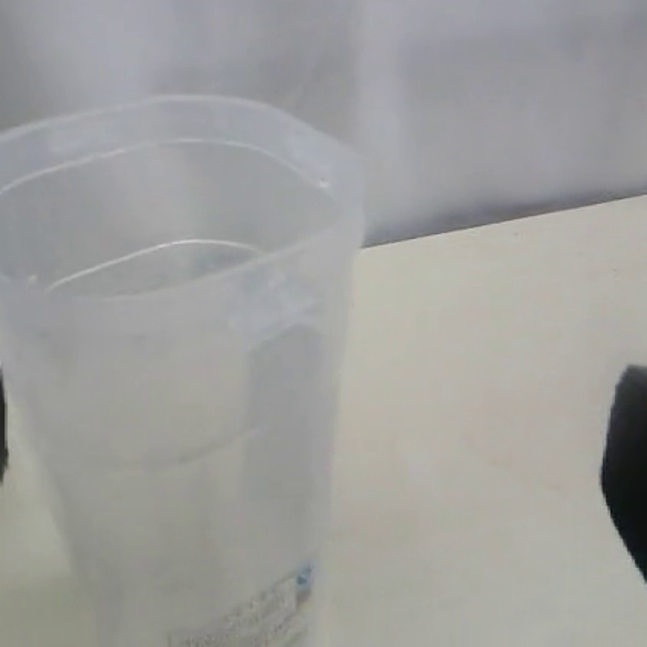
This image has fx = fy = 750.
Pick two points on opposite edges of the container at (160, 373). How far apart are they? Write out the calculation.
Real span ≈ 12.5 cm
Edges: (95, 612), (162, 98)
Span in the image = √((162 − 95)² + (612 − 98)²) = 518 px
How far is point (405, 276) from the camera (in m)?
0.413
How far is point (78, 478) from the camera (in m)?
0.147
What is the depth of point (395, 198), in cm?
42.9
